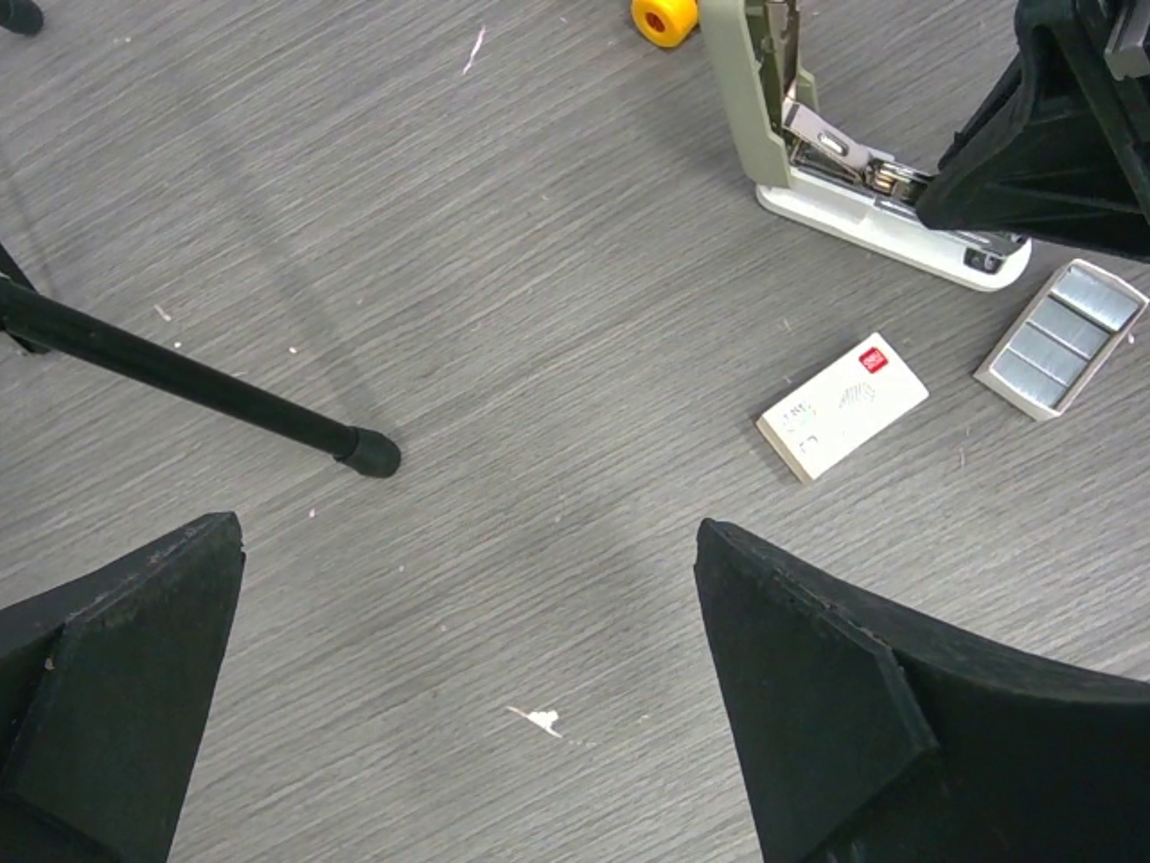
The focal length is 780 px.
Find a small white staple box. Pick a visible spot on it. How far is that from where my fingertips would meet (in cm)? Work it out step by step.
Where the fingertips would meet: pixel (462, 529), depth ≈ 14.9 cm
Small white staple box: pixel (863, 391), depth ≈ 29.1 cm
Ahead = object depth - fingertip depth = 29.1 - 14.9 = 14.2 cm
Right of the fingertips ≈ 14.8 cm
Down from the fingertips ≈ -3.4 cm
Total distance = √(ahead² + right² + down²) = √(14.2² + 14.8² + (-3.4)²) = 20.8 cm
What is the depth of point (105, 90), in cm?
38.0
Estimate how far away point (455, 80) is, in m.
0.353
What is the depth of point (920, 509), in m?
0.297
